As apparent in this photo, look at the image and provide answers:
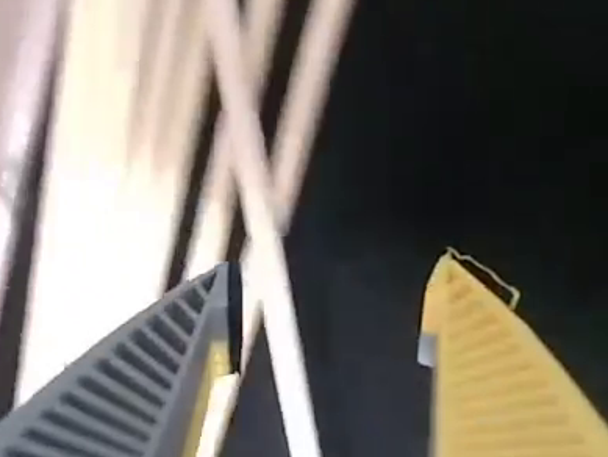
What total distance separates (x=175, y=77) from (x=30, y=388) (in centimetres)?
8.4

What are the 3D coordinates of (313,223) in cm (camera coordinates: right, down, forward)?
(0.2, -0.1, 14.3)

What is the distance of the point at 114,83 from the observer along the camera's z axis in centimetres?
14.5

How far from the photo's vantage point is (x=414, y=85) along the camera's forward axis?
132 mm

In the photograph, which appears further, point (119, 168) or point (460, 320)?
point (119, 168)

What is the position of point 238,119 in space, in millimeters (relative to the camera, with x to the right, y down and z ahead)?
(-13, -22, 140)

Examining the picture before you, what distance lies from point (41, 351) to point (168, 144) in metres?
0.061

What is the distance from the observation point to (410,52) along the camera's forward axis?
13.1cm

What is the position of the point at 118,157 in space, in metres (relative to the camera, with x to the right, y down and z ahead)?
(-0.040, -0.015, 0.149)

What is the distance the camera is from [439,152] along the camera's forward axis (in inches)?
5.29

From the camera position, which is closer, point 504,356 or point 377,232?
point 504,356

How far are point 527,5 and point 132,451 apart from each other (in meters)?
0.097

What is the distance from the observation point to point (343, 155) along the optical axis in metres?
0.138

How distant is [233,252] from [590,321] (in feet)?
0.229

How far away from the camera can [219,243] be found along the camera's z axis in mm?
149

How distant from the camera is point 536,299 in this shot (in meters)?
0.138

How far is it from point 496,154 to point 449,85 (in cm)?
1.5

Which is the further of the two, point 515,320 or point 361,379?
point 361,379

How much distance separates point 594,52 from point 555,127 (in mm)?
14

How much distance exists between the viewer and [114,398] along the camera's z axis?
9.6cm

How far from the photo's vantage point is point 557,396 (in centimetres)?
9.8
